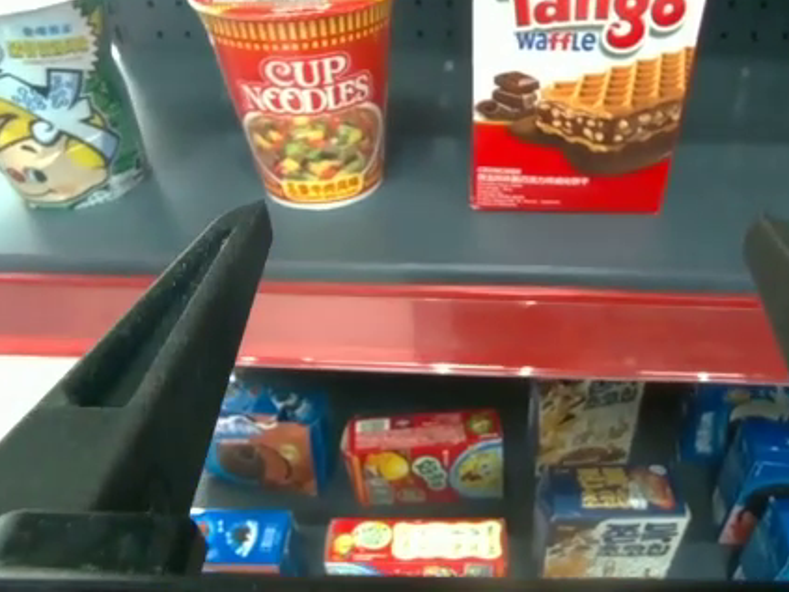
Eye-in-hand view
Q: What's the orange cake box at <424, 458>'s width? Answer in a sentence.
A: To fit around the orange cake box at <424, 458>, the fingers should spread 93 millimetres.
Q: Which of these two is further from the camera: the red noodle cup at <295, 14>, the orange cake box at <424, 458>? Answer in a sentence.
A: Checking the red noodle cup at <295, 14> against the orange cake box at <424, 458>, the farther from the camera turns out to be the orange cake box.
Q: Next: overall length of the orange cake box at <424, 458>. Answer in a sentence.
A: The longest visible dimension of the orange cake box at <424, 458> is 150 millimetres.
